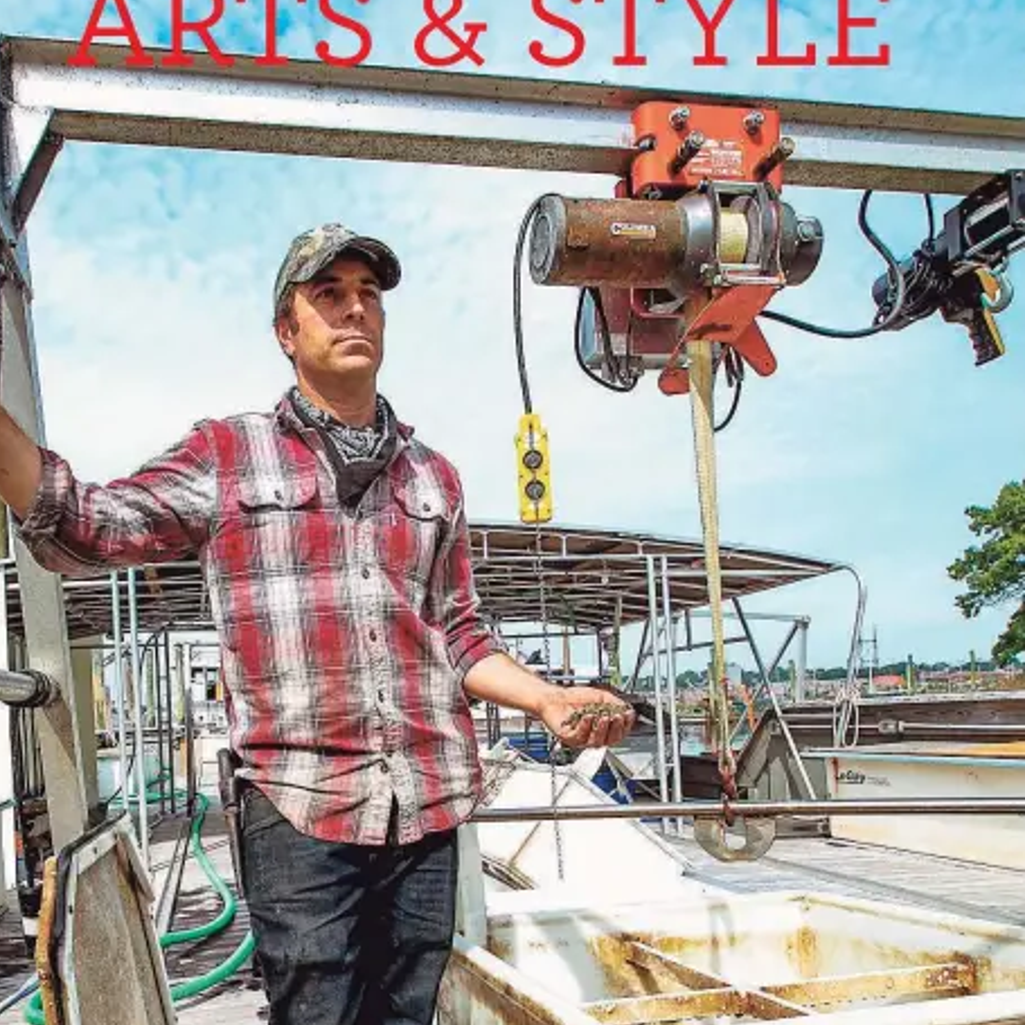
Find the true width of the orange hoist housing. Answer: 0.49 meters
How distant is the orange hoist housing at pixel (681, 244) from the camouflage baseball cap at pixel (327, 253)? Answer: 0.60 meters
